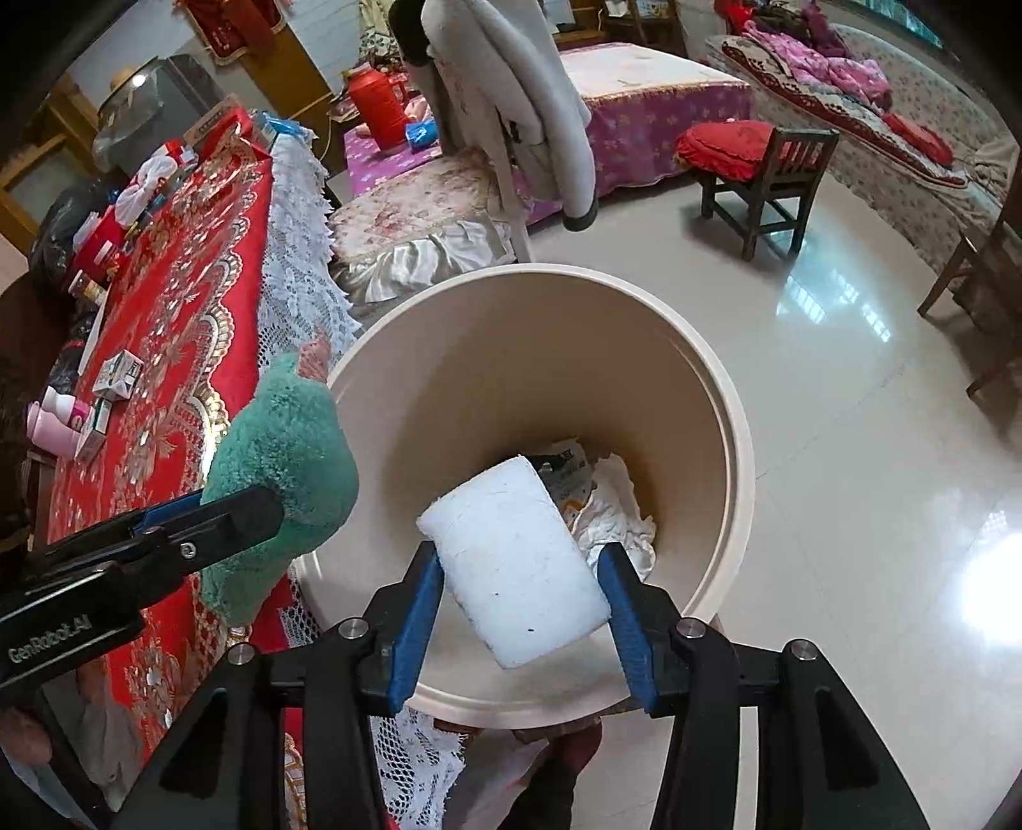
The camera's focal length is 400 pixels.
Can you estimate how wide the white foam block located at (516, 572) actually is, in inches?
~1.5 inches
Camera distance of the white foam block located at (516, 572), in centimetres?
~10.4 centimetres
